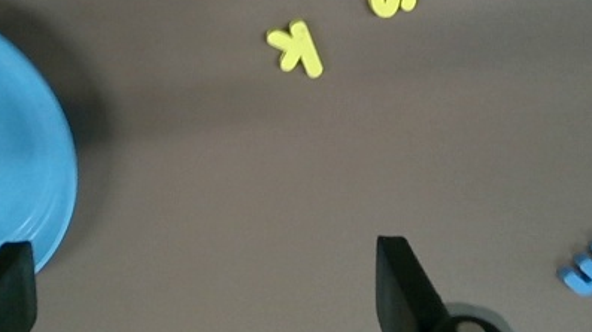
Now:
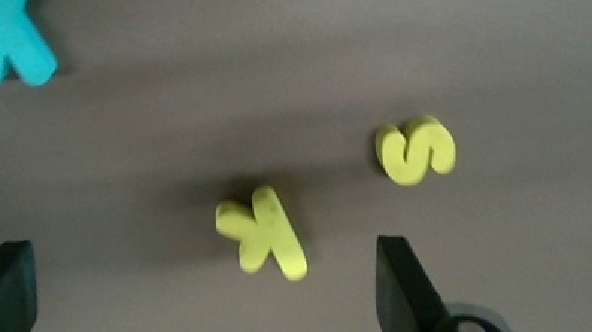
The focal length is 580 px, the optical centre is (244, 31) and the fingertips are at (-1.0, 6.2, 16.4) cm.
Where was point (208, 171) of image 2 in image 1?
[263, 5]
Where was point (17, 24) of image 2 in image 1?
out of view
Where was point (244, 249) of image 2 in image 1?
[283, 56]
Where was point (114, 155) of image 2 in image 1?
out of view
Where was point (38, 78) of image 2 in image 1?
out of view
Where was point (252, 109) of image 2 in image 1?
out of view
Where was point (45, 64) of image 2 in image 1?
out of view
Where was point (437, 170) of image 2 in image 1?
[404, 8]
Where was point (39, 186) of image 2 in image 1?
[160, 8]
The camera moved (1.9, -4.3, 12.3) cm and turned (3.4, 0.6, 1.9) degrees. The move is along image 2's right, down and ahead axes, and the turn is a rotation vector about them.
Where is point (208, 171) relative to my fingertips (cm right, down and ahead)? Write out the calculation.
Same point in image 1: (263, 5)
Lens distortion: small
With the camera's turn undone = (263, 5) rotated by (-3.4, -0.6, -1.9) degrees = (257, 39)
Parallax in y = 39 - 171 = -132 px
Pixels from centre = 39 - 31 = 8 px
Depth = (focal length * move down - pixels from centre * move ahead) / parallax = (580 * (-4.3) - 8 * 12.3) / (-132) = (-2494 - 98.4) / (-132) = -2592.4 / (-132) = 19.6 cm
Right of the camera = (x - centre x) * depth / focal length = (208 - 244) * 19.6 / 580 = -1.2 cm
Down from the camera = (y - centre y) * depth / focal length = (171 - 31) * 19.6 / 580 = 4.7 cm
Offset = (right, down, depth) - fingertips = (-1.2, 4.7, 19.6) - (-1.0, 6.2, 16.4) = (-0.2, -1.5, 3.2) cm
If I closed now, would that point be between the fingertips? no
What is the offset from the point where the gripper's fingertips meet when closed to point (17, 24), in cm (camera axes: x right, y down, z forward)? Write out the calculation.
Same point in image 1: out of view, so can't triangulate
Estimated depth ~ 16.9 cm
Right of the camera = (x - centre x) * depth / focal length = (17 - 244) * 16.9 / 580 = -6.6 cm
Down from the camera = (y - centre y) * depth / focal length = (24 - 31) * 16.9 / 580 = -0.2 cm
Offset = (right, down, depth) - fingertips = (-6.6, -0.2, 16.9) - (-1.0, 6.2, 16.4) = (-5.6, -6.4, 0.5) cm
If I closed now, would that point be between the fingertips? no
